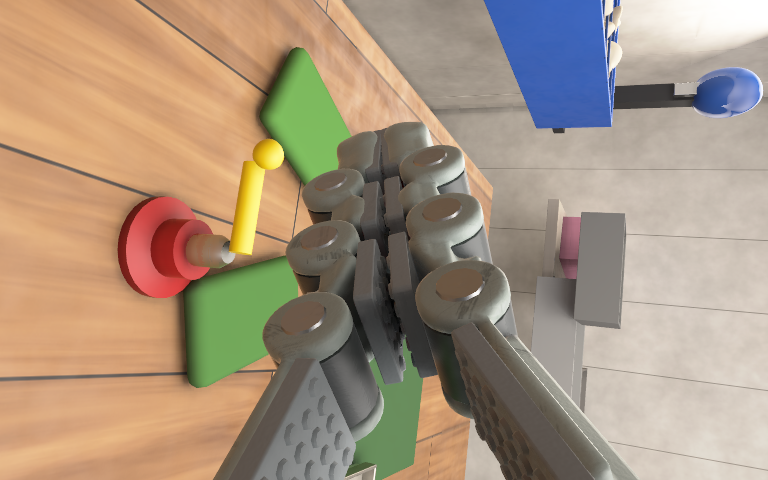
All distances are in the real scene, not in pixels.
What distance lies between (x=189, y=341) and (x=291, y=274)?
0.443 ft

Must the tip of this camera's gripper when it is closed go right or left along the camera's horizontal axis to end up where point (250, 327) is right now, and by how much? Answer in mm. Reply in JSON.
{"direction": "left", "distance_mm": 120}

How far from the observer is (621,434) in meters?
2.460

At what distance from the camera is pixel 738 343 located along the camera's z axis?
235.9 centimetres

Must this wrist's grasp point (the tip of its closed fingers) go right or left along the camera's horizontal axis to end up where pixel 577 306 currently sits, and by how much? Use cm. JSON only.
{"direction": "right", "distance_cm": 59.5}

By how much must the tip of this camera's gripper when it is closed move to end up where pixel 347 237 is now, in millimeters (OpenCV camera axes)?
(-9, 12, -36)

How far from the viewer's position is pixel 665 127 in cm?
262.0

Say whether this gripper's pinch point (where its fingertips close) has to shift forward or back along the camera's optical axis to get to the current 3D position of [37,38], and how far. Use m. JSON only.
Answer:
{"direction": "forward", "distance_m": 0.194}

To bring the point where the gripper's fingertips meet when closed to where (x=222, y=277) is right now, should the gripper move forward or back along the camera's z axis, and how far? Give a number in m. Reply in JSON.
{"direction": "forward", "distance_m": 0.332}

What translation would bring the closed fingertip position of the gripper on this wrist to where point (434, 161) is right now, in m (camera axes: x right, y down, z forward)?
(0.009, -0.005, -0.020)

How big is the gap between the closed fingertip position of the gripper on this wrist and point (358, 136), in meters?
0.018

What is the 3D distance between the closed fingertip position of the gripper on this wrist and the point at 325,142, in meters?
0.480

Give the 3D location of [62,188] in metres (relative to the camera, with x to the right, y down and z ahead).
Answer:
(-0.200, -0.032, 0.363)

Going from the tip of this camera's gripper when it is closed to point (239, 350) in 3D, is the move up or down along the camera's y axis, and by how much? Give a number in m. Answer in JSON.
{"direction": "down", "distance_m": 0.107}

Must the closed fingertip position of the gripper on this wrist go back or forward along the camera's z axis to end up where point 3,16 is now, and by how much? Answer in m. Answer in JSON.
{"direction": "forward", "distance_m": 0.175}

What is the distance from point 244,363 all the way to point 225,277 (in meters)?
0.082

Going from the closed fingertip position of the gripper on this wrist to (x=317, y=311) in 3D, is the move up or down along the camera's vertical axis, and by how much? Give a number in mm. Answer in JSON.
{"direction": "down", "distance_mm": 24}

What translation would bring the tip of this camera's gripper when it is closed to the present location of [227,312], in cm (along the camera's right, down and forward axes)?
(-13.2, 7.2, 33.4)

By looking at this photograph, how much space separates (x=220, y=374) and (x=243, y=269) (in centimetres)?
9.1

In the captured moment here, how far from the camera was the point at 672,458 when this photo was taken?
237.3 cm
